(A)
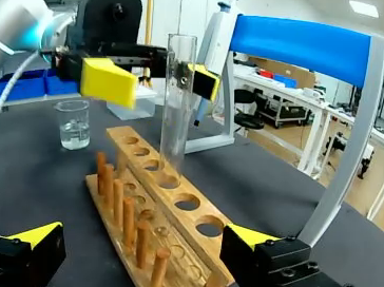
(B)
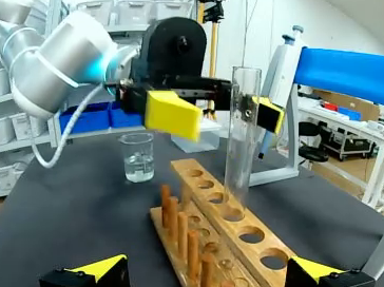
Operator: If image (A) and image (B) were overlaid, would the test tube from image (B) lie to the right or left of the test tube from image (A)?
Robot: right
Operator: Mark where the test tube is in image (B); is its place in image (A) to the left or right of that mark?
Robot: left
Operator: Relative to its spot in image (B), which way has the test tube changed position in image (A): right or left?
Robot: left
